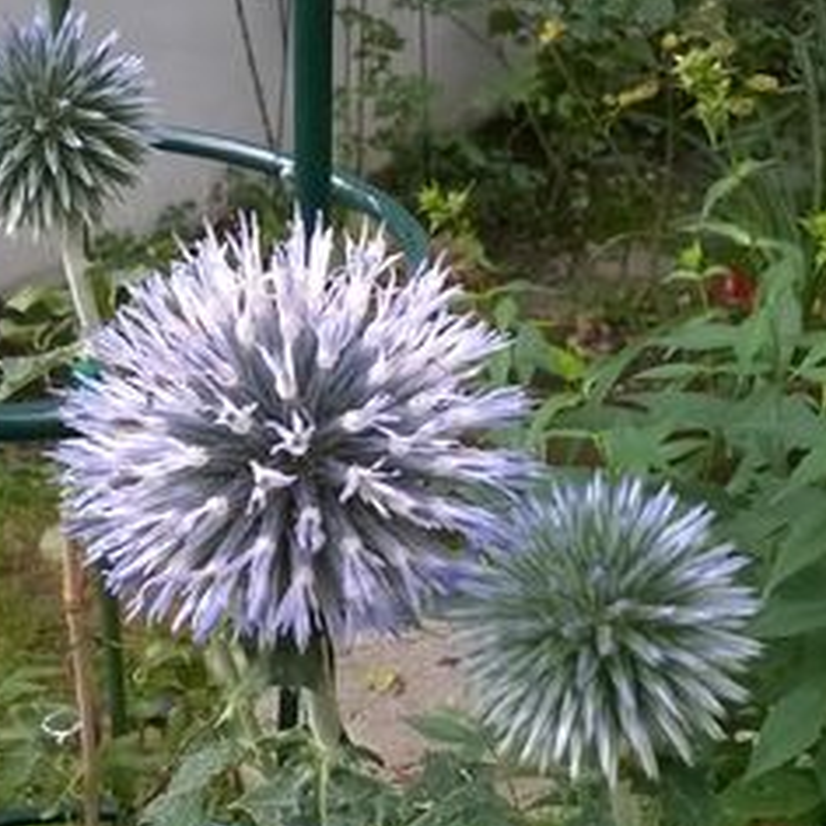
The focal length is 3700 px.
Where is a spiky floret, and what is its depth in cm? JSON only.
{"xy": [285, 442], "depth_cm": 42.9}
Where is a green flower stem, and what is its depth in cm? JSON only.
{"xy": [85, 614], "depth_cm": 59.6}
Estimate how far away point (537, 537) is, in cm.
44.5
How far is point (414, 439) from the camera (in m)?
0.431
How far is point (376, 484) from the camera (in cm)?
42.8
